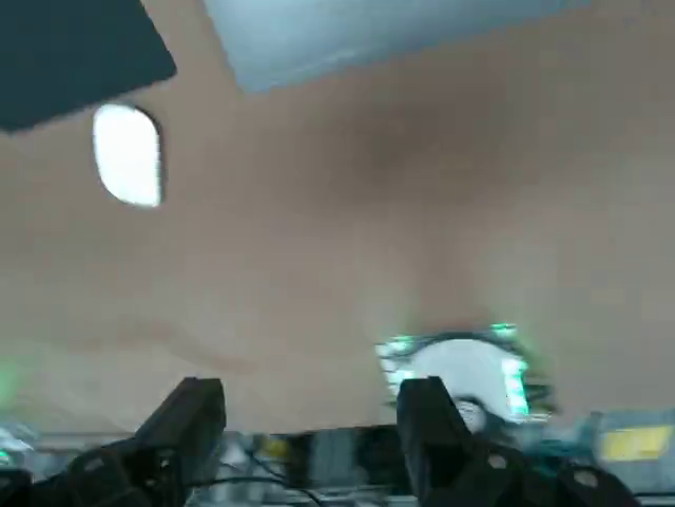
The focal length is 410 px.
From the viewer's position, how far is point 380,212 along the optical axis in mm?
453

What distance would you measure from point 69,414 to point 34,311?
1.137 ft

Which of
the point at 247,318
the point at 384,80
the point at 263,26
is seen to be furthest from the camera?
the point at 247,318

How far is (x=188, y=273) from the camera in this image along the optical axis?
53.6 centimetres

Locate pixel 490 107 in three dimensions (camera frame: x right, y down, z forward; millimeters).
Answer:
(136, -137, 368)

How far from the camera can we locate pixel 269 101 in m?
0.375

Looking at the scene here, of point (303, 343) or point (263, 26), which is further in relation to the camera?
point (303, 343)

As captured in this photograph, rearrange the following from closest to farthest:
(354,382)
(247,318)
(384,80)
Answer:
(384,80) → (247,318) → (354,382)

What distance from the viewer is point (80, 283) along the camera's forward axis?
56.4 cm

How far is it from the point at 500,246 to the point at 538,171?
100 mm

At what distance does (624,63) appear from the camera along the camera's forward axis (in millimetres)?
338

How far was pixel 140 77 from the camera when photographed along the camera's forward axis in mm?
366

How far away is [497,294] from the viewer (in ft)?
1.737

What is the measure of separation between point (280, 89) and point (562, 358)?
555 millimetres

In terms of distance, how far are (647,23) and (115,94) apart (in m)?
0.456

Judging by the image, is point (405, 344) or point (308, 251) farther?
point (405, 344)

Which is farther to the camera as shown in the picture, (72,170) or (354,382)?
(354,382)

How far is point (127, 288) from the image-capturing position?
565 mm

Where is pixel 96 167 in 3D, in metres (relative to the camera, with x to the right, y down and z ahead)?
(-0.262, -0.097, 0.434)

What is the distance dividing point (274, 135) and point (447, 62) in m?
0.171

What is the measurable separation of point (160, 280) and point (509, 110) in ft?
1.527

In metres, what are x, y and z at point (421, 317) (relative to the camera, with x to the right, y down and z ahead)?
(0.112, 0.083, 0.569)

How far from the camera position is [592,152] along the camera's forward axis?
39.2 cm
